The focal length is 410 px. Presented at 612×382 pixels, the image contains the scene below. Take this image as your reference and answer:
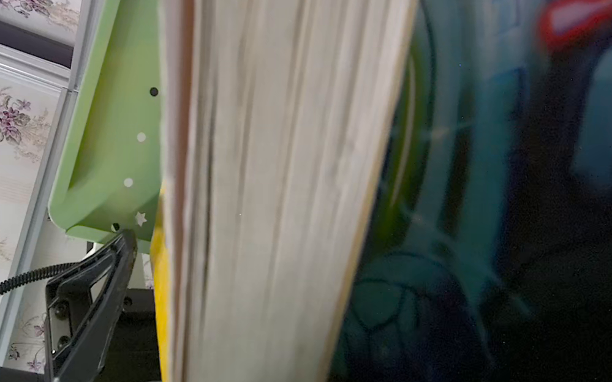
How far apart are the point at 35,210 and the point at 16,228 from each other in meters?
0.050

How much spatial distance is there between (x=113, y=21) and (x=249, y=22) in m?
0.226

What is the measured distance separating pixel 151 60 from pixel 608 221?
0.250 m

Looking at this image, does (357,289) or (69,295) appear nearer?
(357,289)

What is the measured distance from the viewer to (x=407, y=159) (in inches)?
4.25

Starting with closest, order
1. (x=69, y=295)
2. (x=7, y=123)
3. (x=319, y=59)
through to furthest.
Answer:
(x=319, y=59)
(x=69, y=295)
(x=7, y=123)

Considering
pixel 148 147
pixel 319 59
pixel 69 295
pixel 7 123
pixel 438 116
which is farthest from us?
pixel 7 123

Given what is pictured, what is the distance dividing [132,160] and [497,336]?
0.781ft

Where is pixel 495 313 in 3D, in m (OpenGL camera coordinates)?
(0.032, -0.020, -0.082)

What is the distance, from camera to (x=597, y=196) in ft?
0.241

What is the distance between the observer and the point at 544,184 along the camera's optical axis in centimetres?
8.0

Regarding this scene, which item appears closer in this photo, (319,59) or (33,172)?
(319,59)

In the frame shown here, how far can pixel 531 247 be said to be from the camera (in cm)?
8.0

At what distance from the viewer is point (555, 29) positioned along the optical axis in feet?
0.279

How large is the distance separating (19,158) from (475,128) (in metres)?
0.808

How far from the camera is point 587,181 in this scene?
0.075 meters

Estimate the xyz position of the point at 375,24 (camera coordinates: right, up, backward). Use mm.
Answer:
(9, 21, -57)

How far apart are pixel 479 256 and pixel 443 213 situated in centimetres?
1.2

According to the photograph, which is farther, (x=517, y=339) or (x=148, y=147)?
(x=148, y=147)

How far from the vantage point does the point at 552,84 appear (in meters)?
0.083

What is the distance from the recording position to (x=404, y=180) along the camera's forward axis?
0.107 metres

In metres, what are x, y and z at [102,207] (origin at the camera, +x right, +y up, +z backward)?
(-0.136, -0.010, -0.255)

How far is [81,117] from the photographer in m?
0.232
